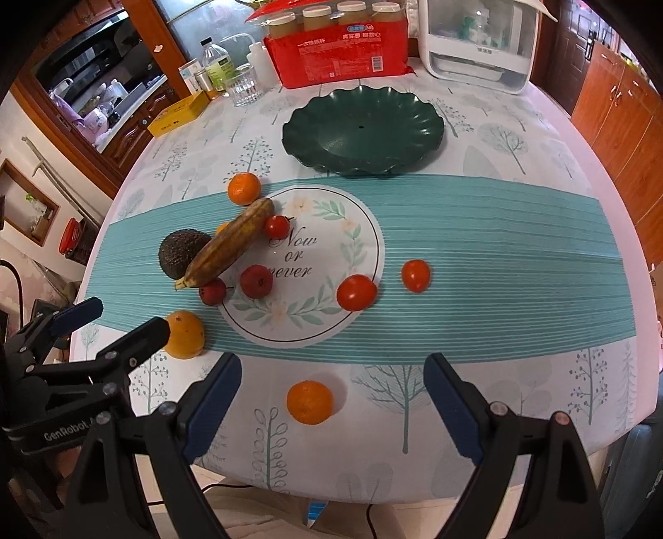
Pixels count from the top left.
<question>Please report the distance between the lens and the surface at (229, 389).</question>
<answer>9.9cm</answer>
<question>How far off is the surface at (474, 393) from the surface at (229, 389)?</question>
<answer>10.2cm</answer>
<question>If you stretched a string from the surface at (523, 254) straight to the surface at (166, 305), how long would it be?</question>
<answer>45.4cm</answer>
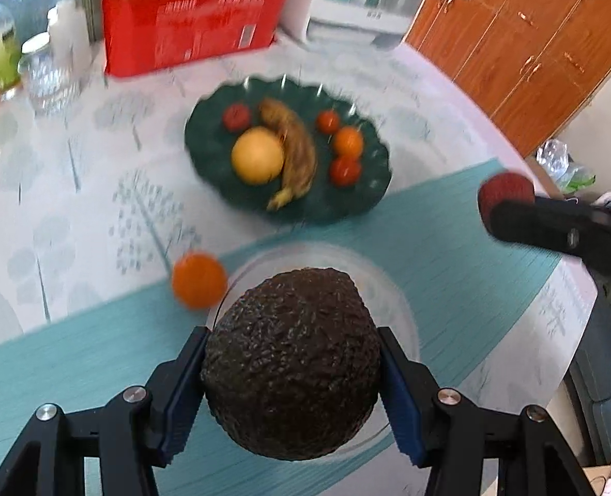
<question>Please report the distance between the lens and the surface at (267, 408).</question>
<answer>7.4cm</answer>
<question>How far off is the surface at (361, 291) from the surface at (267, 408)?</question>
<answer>24.4cm</answer>
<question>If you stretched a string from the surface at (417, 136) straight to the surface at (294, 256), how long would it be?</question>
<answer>30.8cm</answer>
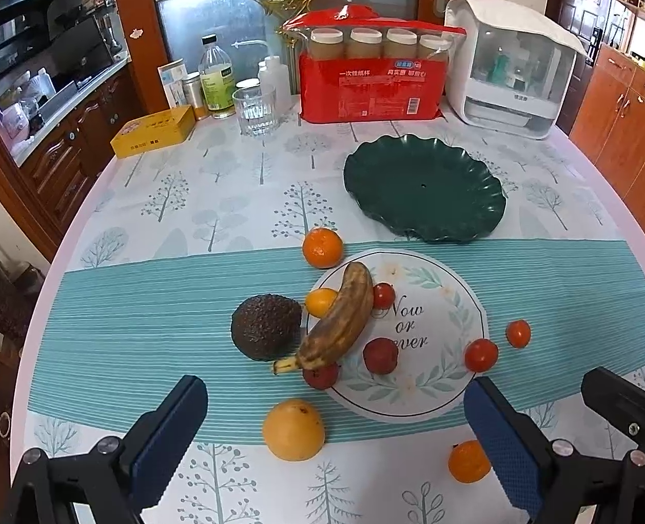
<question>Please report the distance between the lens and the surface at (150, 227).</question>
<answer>43.3cm</answer>
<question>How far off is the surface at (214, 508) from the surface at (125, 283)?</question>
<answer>30.5cm</answer>
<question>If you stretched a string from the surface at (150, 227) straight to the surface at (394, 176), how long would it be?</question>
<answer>38.2cm</answer>
